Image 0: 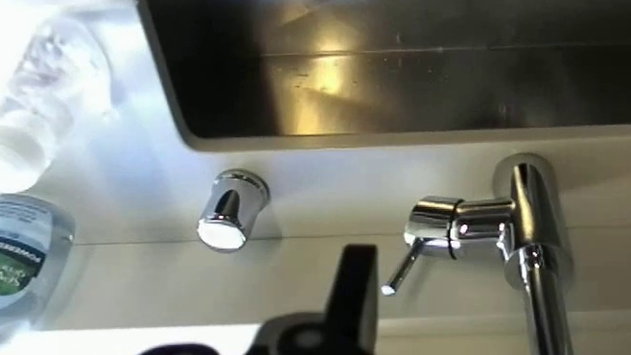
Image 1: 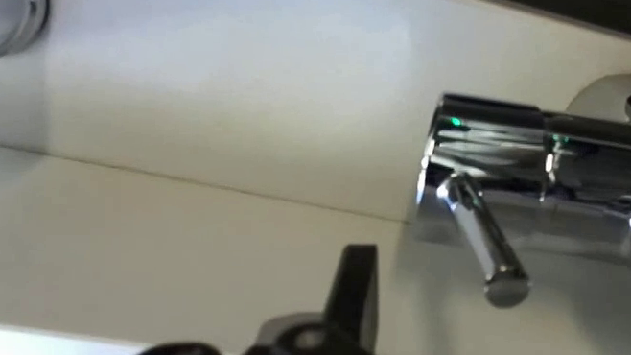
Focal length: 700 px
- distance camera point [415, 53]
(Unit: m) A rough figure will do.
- 0.27 meters.
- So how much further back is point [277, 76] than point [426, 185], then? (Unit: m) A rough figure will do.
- 0.06 meters.
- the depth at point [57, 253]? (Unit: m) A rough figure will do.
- 0.24 meters.
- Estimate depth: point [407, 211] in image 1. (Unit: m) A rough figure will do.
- 0.30 meters.
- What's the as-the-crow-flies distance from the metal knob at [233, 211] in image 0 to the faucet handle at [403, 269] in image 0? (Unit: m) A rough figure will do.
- 0.15 meters.
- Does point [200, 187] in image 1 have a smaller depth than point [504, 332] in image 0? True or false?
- True.
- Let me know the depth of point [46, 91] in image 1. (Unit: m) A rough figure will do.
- 0.28 meters.
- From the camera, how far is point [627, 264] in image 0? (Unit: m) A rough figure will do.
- 0.57 meters.
